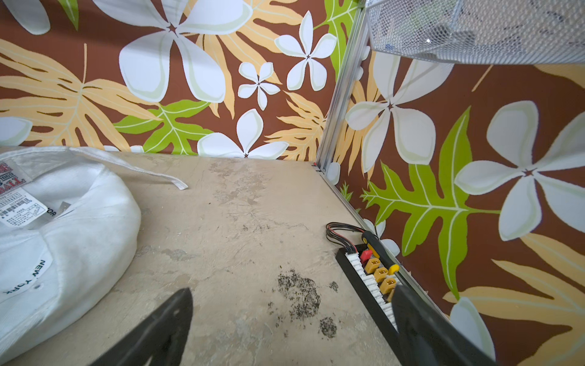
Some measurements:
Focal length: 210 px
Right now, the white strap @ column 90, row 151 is 11.6 inches from the gripper tips.
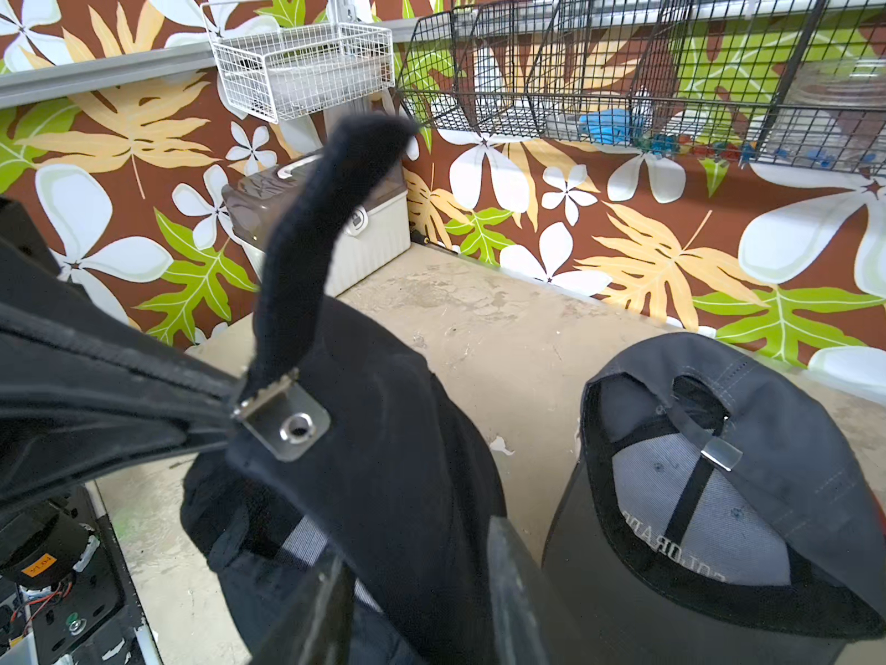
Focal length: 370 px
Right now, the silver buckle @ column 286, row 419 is 1.8 inches from the gripper tips.
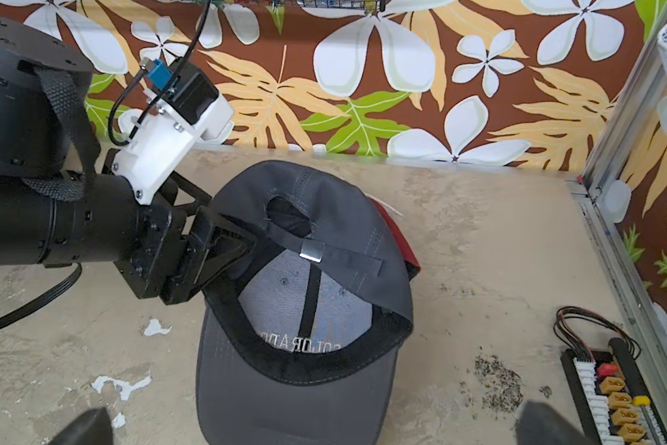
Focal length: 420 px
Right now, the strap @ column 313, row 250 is 12.0 inches from the gripper tips.
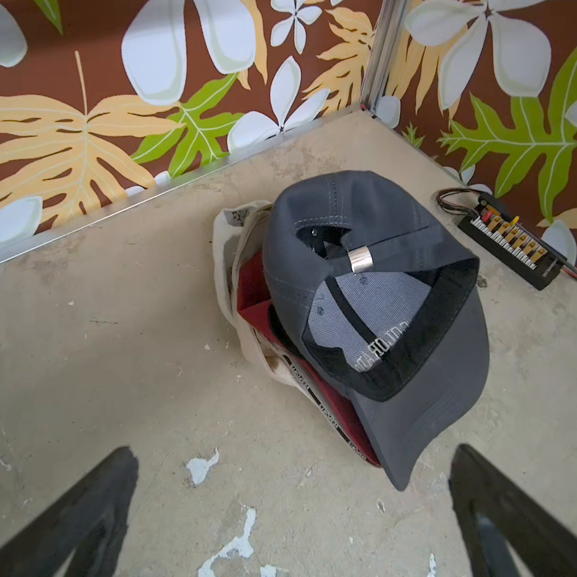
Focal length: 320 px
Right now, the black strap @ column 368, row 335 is 9.2 inches from the gripper tips.
